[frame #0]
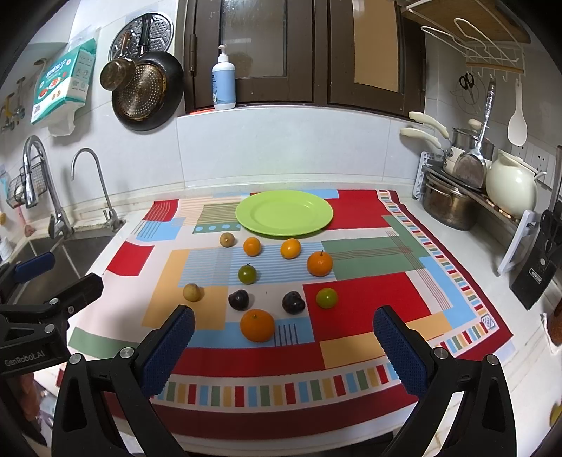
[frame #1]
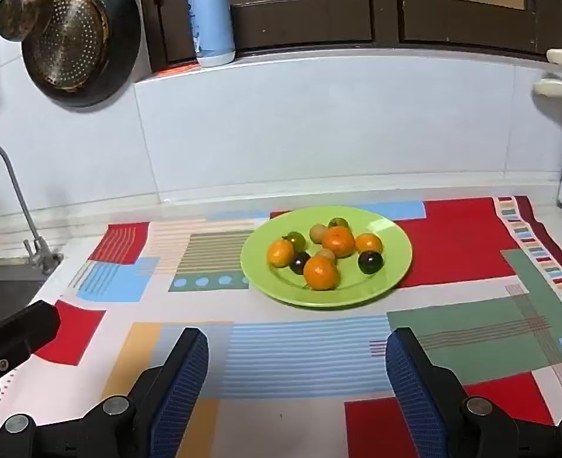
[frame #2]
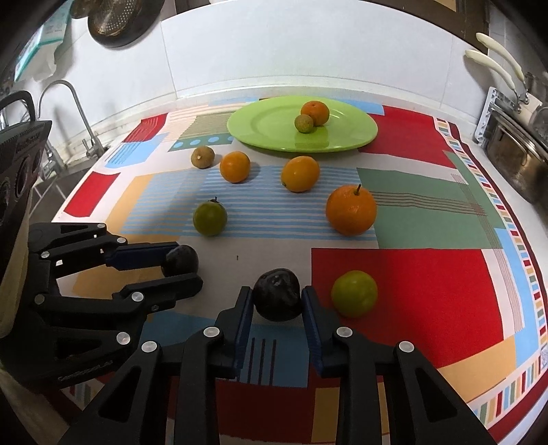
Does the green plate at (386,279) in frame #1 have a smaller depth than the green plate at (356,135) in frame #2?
No.
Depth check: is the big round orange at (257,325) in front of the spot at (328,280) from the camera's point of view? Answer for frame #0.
Yes.
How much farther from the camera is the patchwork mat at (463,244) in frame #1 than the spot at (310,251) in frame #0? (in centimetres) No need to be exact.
7cm.
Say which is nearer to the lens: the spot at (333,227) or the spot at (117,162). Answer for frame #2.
The spot at (333,227).
